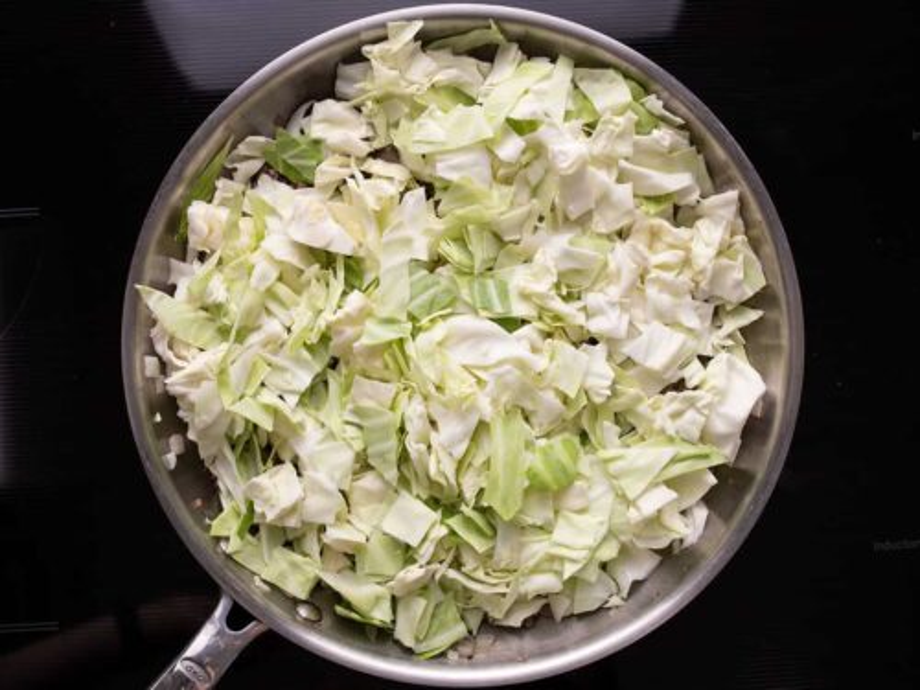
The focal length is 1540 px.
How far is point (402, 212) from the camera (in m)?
0.672
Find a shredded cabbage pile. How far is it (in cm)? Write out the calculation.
Location: (459, 337)
Edge pixels: (260, 580), (657, 100)
Span in pixels = √((657 - 260)² + (580 - 100)²) = 623 px
True span ≈ 27.0 cm
Depth = focal length · true span / span in pixels = 1540 · 27.0 / 623 = 66.7 cm
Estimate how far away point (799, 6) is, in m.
0.736
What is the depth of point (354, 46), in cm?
67.3
